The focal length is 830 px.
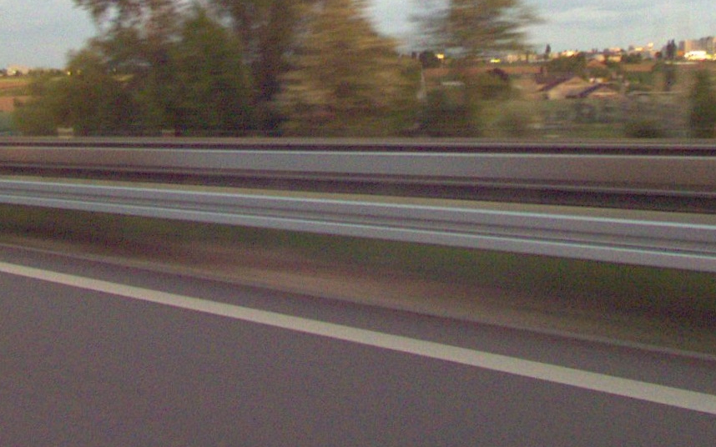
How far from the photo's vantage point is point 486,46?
64.6m

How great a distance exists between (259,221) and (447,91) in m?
53.9

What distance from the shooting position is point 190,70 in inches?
2775

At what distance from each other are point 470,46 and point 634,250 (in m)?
59.5

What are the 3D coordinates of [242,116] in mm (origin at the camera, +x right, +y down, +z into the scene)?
(-10139, -9133, 72017)

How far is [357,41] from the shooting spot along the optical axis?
56.4 meters

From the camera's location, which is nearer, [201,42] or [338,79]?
[338,79]

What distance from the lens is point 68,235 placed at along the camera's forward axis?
414 inches

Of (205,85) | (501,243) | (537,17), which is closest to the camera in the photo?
(501,243)

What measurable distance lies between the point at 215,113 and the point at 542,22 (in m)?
27.1

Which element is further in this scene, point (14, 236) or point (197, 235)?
point (14, 236)

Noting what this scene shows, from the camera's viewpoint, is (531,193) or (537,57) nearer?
(531,193)

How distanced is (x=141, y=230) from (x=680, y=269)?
633cm

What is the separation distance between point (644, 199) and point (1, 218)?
28.3 feet

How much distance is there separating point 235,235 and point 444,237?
3.61 m

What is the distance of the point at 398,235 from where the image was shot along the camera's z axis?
7024mm

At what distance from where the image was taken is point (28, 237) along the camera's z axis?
10846 millimetres

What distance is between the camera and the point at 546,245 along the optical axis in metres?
6.26

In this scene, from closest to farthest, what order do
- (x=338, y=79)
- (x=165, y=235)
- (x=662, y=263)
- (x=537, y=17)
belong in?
(x=662, y=263), (x=165, y=235), (x=338, y=79), (x=537, y=17)

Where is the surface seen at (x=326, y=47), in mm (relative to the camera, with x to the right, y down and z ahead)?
(-2071, -11390, 54445)

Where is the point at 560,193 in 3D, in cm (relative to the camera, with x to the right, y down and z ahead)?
(222, -35, 946)

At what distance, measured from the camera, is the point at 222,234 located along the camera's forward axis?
967cm

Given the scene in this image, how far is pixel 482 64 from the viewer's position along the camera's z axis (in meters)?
64.4
